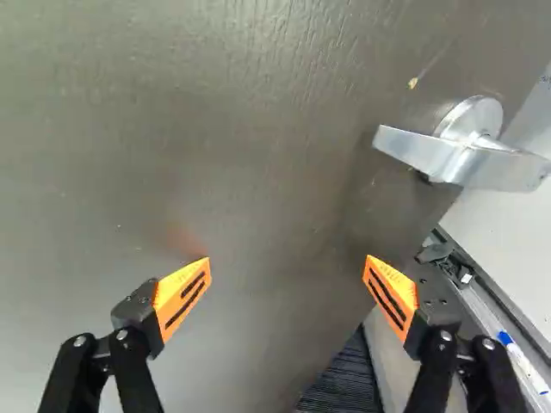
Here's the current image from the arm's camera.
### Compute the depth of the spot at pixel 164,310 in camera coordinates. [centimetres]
~12.3 cm

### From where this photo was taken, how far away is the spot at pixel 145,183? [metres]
~0.127 m

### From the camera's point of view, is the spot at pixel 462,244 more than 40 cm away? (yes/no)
yes

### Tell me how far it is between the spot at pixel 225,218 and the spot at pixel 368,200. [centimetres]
~11.4 cm

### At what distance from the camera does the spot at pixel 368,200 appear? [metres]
~0.166 m

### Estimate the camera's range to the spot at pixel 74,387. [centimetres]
~7.9 cm

